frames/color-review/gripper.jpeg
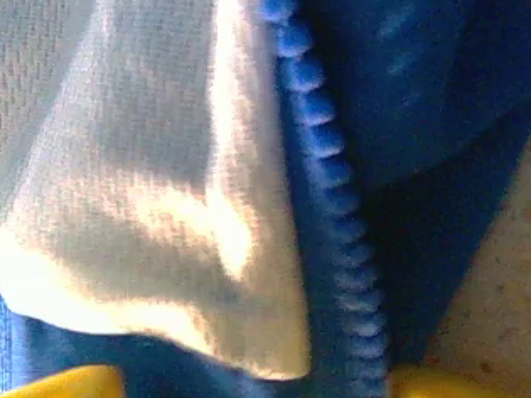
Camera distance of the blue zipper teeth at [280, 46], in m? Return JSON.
{"result_m": 0.075}
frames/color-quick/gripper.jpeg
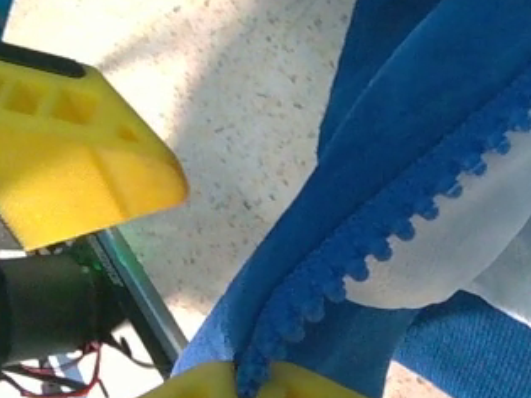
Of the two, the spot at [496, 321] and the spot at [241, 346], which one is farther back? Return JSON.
{"result": "spot at [496, 321]"}
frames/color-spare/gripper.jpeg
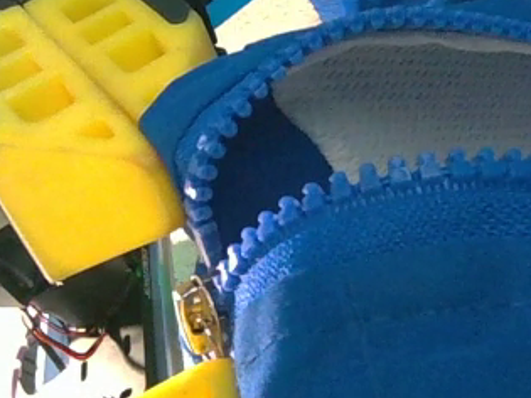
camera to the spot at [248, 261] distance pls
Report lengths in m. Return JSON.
{"result_m": 0.081}
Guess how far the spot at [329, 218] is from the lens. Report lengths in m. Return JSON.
{"result_m": 0.078}
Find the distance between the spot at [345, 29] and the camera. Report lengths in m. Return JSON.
{"result_m": 0.106}
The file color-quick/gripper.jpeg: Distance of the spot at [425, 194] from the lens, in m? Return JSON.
{"result_m": 0.088}
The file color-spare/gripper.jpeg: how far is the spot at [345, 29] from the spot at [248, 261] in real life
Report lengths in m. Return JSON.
{"result_m": 0.045}
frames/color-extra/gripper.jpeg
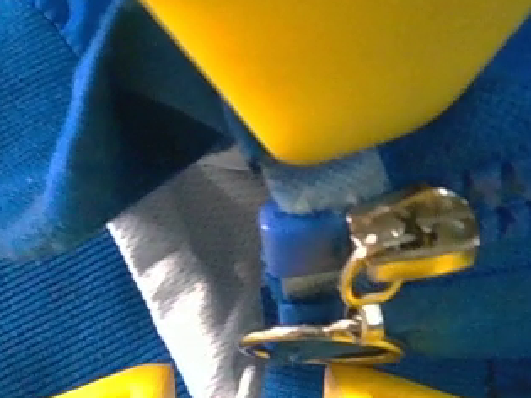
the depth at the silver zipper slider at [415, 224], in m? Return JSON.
{"result_m": 0.062}
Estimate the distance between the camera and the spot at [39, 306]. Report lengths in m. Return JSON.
{"result_m": 0.158}
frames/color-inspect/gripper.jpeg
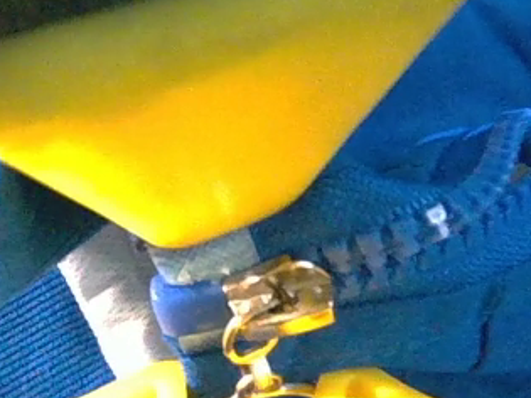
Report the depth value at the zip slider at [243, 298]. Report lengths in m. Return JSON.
{"result_m": 0.073}
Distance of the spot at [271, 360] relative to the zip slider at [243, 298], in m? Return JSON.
{"result_m": 0.015}
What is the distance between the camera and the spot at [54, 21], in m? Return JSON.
{"result_m": 0.032}
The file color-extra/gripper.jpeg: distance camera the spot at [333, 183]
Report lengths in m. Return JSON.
{"result_m": 0.061}
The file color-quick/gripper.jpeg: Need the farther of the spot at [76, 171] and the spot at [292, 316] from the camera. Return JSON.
{"result": "spot at [76, 171]"}
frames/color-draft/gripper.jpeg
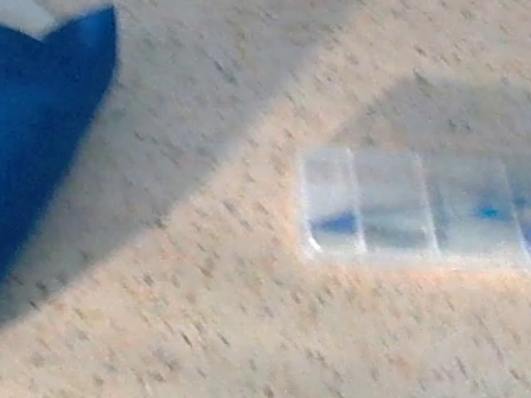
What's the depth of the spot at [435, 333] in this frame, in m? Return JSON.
{"result_m": 0.232}
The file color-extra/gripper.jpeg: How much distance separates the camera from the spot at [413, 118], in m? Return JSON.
{"result_m": 0.053}
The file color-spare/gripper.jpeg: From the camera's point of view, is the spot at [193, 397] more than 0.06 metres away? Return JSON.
{"result": true}
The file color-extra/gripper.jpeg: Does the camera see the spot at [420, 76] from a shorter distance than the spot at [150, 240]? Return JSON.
{"result": true}
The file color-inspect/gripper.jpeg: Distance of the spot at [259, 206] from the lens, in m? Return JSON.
{"result_m": 0.062}
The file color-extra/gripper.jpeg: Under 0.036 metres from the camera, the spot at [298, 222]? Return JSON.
{"result": false}
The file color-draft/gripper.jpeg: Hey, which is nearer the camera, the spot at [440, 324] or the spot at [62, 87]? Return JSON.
{"result": "spot at [62, 87]"}
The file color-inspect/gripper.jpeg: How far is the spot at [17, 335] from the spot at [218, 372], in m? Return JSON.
{"result_m": 0.097}
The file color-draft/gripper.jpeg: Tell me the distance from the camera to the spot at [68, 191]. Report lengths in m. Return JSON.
{"result_m": 0.221}
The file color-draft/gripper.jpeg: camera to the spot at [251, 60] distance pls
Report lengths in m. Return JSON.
{"result_m": 0.266}
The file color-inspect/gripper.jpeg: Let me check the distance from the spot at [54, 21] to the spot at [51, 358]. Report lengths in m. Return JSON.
{"result_m": 0.144}
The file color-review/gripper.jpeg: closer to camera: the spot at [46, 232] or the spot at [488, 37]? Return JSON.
{"result": "spot at [488, 37]"}
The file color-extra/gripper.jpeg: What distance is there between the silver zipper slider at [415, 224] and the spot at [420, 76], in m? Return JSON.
{"result_m": 0.020}
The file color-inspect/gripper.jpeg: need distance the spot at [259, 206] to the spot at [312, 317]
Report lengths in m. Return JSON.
{"result_m": 0.018}
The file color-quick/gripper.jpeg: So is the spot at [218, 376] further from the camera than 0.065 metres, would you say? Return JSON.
{"result": true}
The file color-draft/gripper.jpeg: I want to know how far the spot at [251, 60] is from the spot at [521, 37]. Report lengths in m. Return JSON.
{"result_m": 0.137}
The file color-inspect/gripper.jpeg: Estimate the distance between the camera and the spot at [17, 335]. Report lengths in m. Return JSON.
{"result_m": 0.161}
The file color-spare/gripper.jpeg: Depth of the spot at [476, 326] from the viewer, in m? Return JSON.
{"result_m": 0.072}
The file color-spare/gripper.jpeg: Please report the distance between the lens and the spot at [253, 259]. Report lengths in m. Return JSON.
{"result_m": 0.081}
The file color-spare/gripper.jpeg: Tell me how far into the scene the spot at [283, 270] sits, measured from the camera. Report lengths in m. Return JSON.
{"result_m": 0.077}
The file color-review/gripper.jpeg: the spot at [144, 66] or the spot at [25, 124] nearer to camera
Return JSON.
{"result": "spot at [144, 66]"}
